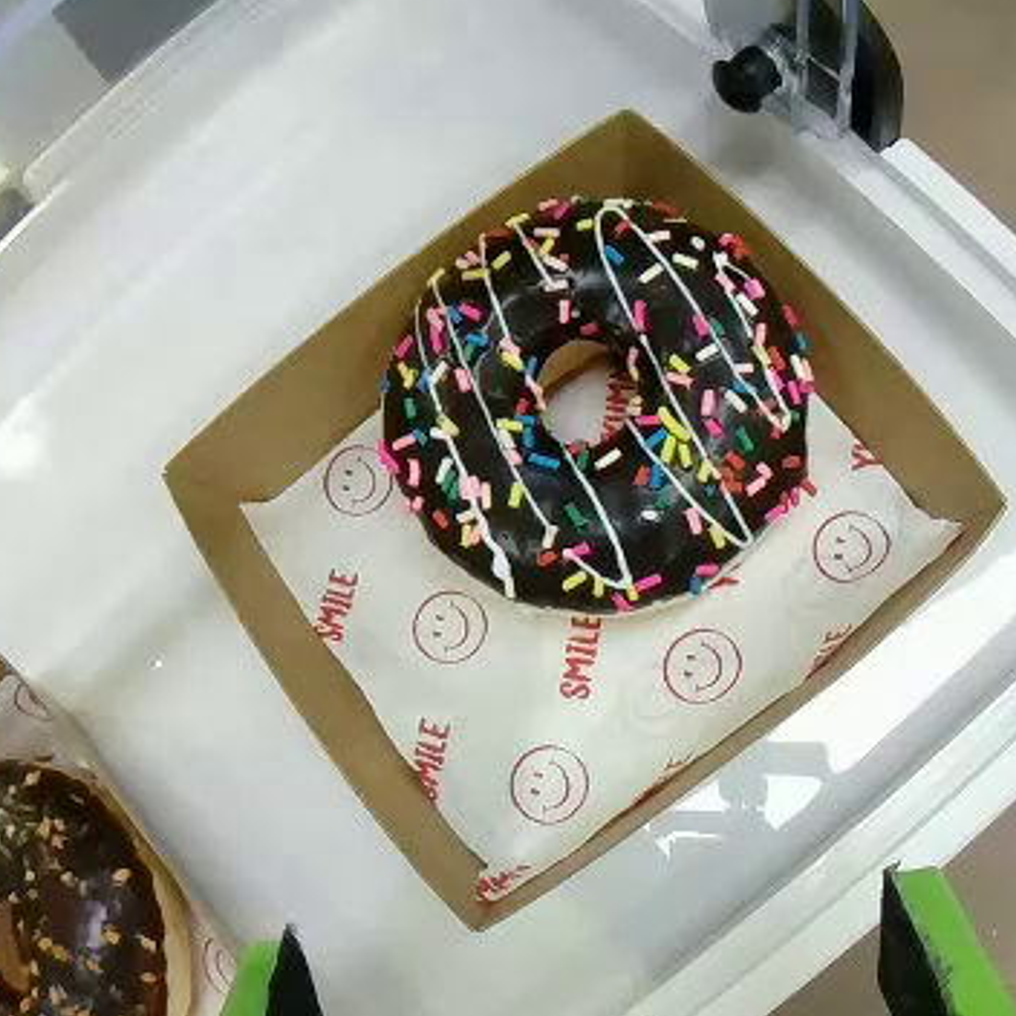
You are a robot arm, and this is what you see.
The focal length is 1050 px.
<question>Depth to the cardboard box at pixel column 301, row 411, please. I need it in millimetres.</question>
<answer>239</answer>
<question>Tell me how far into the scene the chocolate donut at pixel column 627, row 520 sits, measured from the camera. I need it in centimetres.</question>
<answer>21.0</answer>
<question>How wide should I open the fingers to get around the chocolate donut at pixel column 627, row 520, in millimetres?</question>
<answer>90</answer>
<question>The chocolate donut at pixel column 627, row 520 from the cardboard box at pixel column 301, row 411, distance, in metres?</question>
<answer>0.085</answer>
